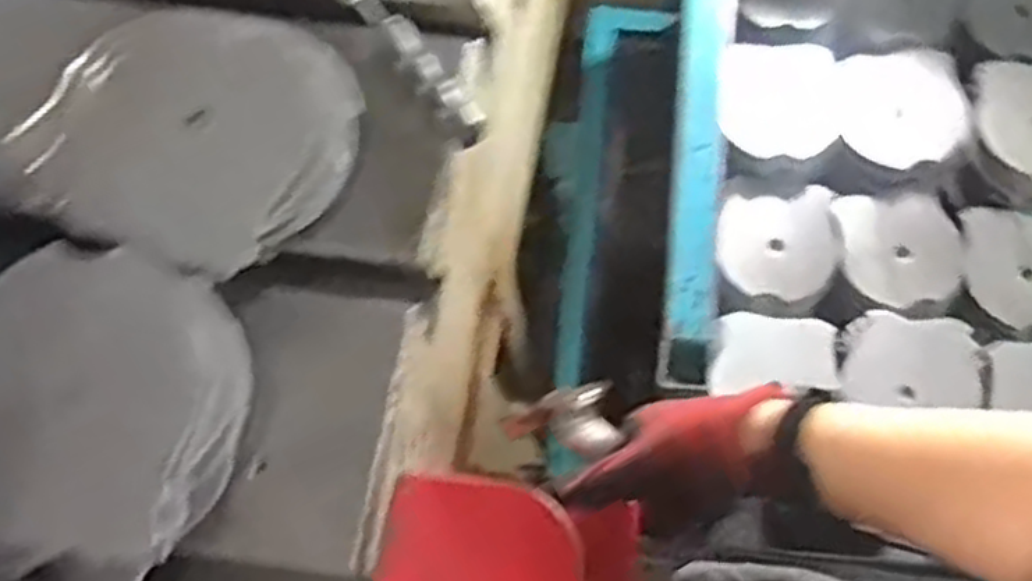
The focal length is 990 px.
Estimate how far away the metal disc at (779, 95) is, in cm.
111.8
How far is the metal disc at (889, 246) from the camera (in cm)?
107.0
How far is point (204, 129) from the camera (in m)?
0.562
